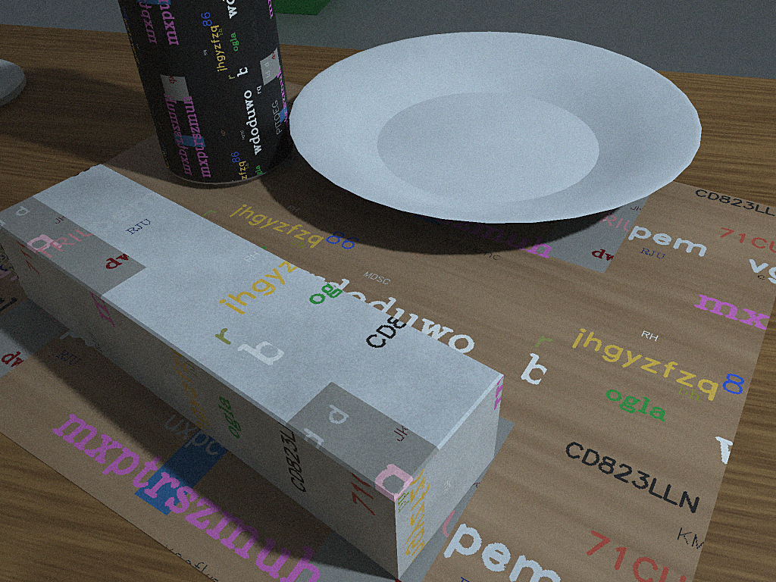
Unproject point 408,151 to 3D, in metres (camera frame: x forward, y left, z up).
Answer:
(0.339, -0.011, 0.071)

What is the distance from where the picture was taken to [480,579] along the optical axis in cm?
17.8

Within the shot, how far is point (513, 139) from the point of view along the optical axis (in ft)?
1.132

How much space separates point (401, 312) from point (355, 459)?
0.335 feet

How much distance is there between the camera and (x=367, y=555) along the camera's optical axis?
182 mm

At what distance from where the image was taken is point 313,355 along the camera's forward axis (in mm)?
186

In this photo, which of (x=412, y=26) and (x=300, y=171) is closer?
(x=300, y=171)

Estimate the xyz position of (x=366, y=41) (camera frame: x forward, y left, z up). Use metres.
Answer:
(2.680, 0.087, 1.005)

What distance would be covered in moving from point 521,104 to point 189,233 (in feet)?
0.721

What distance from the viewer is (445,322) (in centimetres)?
25.1

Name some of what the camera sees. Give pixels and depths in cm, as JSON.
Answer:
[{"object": "plate", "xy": [495, 127], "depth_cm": 35.5}]

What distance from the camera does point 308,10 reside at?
9.550ft

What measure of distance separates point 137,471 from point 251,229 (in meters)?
0.126

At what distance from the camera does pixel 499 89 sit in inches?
15.22

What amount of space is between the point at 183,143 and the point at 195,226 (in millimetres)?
92

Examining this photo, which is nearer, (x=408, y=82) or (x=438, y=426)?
(x=438, y=426)

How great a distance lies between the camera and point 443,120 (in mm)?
363

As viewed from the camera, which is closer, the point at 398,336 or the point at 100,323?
the point at 398,336
